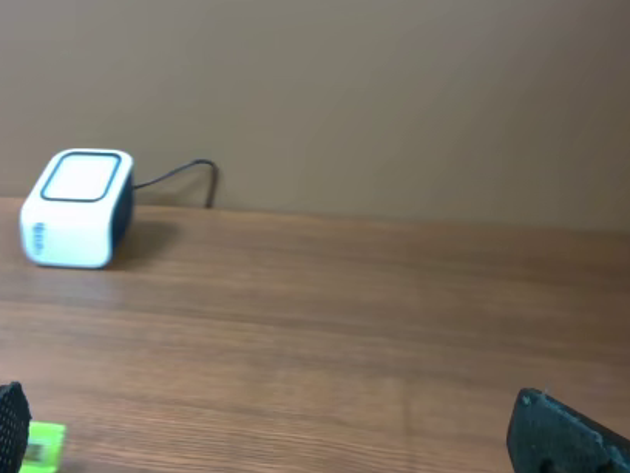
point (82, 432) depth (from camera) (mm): 309
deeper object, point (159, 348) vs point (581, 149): point (581, 149)
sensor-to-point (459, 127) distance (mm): 587
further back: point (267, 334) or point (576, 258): point (576, 258)
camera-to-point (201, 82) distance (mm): 567
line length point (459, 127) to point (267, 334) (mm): 338
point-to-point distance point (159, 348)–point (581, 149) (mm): 510
